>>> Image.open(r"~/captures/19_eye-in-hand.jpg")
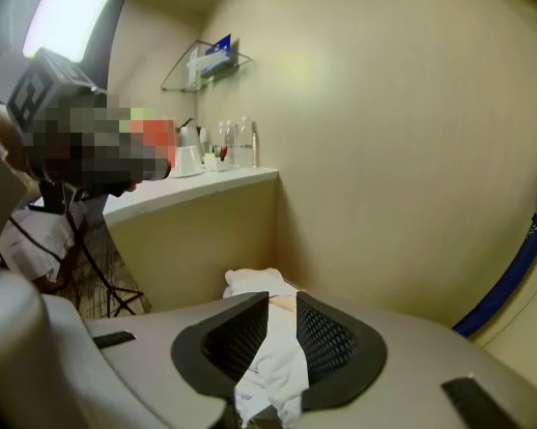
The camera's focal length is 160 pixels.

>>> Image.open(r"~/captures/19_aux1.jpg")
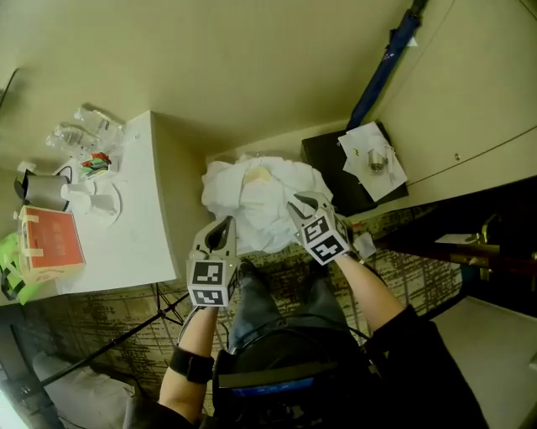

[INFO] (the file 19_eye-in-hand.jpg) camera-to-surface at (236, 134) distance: 66.1cm.
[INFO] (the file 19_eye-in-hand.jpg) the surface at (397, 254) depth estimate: 37.8cm.
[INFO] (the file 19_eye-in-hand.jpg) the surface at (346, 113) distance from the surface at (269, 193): 39.4cm.
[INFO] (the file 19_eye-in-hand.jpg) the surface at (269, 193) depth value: 62.2cm.
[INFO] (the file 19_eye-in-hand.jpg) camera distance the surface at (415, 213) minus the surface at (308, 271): -35.0cm.
